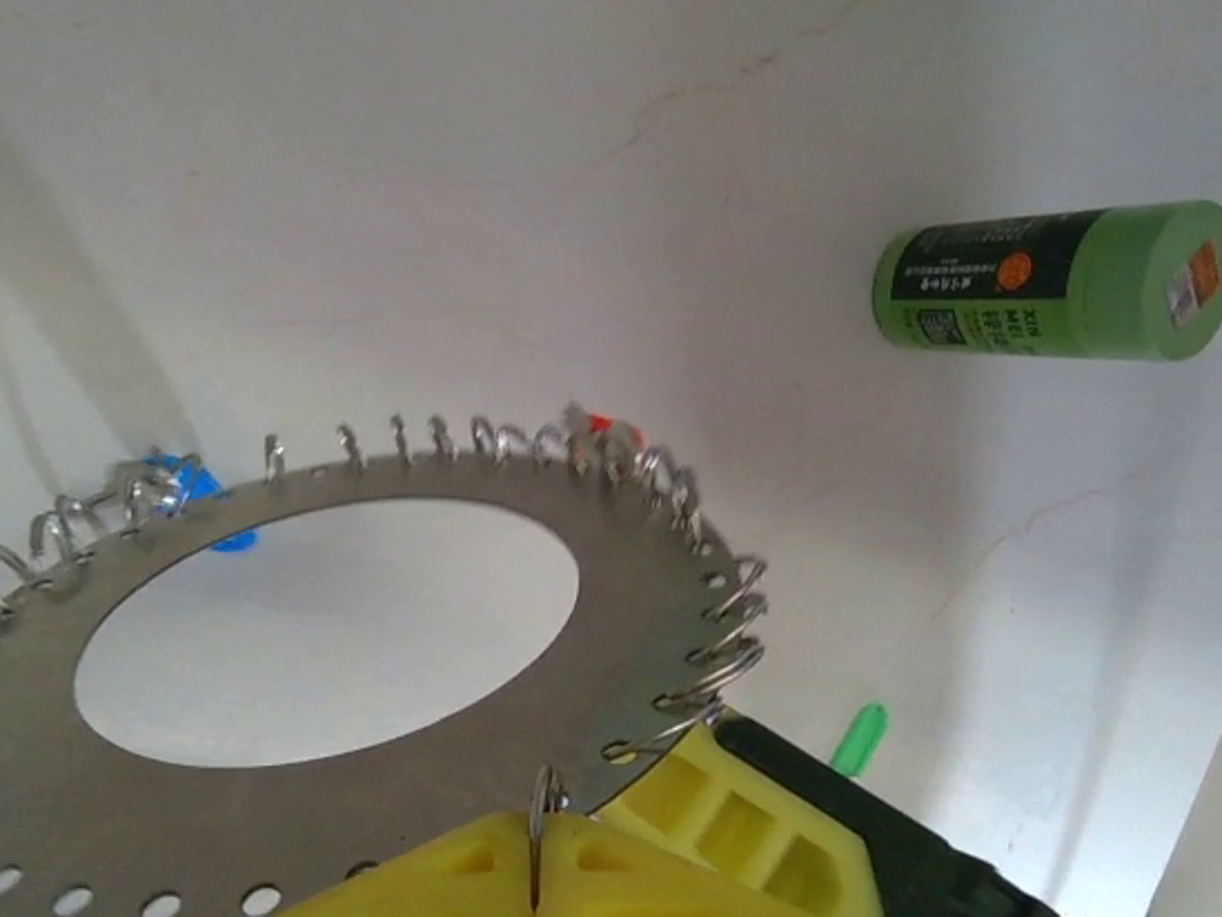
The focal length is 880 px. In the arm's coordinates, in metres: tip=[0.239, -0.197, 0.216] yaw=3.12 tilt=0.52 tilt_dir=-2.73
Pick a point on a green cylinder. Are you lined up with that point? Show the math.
Green cylinder: pixel (1122, 283)
Going straight down, the gripper lands at: (239, 525)
Error right in the image ~ 0.257 m
Error up in the image ~ 0.065 m
Image right, in the arm's axes = (cos(yaw), sin(yaw)) = (cos(3.12), sin(3.12)) = (-1.000, 0.022)
Image up, in the arm's axes = (-sin(yaw), cos(yaw)) = (-0.022, -1.000)
Move = error right * image right + error up * image up = 0.257 * (-1.000, 0.022) + 0.065 * (-0.022, -1.000) = (-0.258, -0.059) m
Target = tip + move = (0.239, -0.197) + (-0.258, -0.059) = (-0.019, -0.256) m
Length of the move = sqrt((-0.258)**2 + (-0.059)**2) = 0.265 m
Lined up (within 0.02 m)? 0.265 >= 0.02, so no
